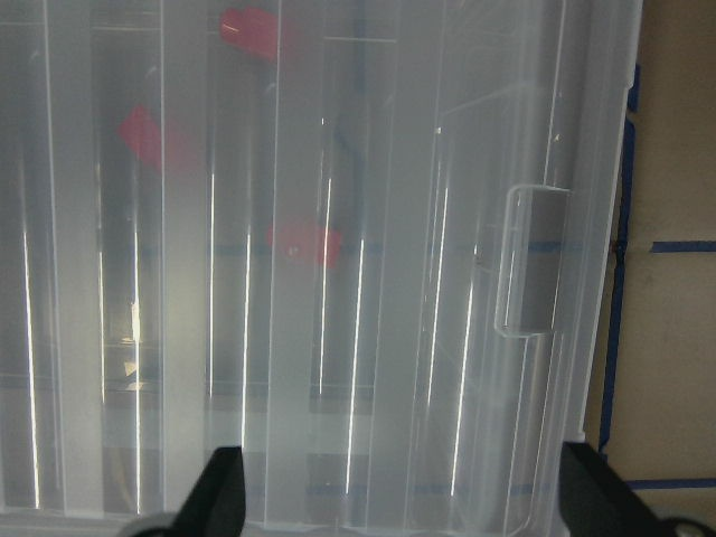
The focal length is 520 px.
Question: Out of the point at (217, 521) and the point at (618, 238), which is closer in? Format: JSON
Answer: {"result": "point at (217, 521)"}

Question: Which would the camera see as farther away: the point at (627, 326) or the point at (235, 491)? Format: JSON
Answer: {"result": "point at (627, 326)"}

Question: Is the camera more than 1m away from the point at (639, 271)? Format: JSON
Answer: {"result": false}

Question: Depth to the point at (663, 188), please. I need it in meters. Format: JSON
Answer: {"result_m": 0.471}

Question: I want to know how far the point at (627, 326) is from the point at (618, 238). I need it in meters. Format: JSON
Answer: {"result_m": 0.085}

Question: Roughly how far is the point at (663, 188) from the point at (217, 521) in the actual scene, in meters? Format: JSON
Answer: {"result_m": 0.484}

Question: The point at (640, 455) is how far from the camera, in meters? Format: JSON
Answer: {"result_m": 0.513}

